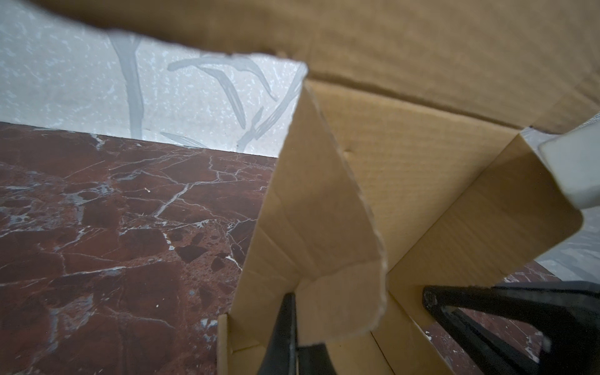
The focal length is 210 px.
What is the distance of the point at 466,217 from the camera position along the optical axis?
5.53 inches

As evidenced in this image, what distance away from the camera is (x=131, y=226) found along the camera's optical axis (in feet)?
0.789

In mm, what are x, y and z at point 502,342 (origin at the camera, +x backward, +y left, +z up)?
(-130, -126, -91)

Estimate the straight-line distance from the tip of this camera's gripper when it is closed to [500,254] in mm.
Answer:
127

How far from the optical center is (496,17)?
0.161 ft

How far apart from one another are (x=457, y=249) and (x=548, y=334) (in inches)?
2.20

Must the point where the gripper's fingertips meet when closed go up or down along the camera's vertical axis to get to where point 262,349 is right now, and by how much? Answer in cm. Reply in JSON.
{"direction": "down", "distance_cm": 7.5}

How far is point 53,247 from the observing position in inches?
7.82

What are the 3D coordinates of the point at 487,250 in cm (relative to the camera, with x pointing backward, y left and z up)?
(-13.2, -11.9, -3.8)

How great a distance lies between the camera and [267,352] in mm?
64

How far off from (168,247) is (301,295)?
0.688 feet

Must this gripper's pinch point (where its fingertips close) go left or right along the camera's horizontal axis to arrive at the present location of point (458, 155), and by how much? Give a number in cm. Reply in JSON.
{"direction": "right", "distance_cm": 7.4}

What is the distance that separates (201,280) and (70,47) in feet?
1.398

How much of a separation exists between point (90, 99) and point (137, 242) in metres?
0.326

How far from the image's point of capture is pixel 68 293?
0.172 metres

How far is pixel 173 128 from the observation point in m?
0.443

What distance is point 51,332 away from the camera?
0.494ft

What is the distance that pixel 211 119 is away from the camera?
458 millimetres

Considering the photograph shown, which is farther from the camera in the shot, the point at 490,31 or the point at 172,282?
the point at 172,282

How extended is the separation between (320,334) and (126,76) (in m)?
0.503

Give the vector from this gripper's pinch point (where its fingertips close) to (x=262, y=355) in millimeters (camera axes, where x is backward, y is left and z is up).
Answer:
(-74, 29, -77)

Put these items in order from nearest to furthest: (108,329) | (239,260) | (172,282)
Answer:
(108,329), (172,282), (239,260)

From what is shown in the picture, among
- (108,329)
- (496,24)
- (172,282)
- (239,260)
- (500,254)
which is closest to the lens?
(496,24)

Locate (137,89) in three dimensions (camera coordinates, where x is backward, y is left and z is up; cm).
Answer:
(-39.4, 30.3, 16.9)

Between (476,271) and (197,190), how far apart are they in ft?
1.096

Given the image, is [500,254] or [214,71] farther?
[214,71]

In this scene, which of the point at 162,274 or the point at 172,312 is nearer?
the point at 172,312
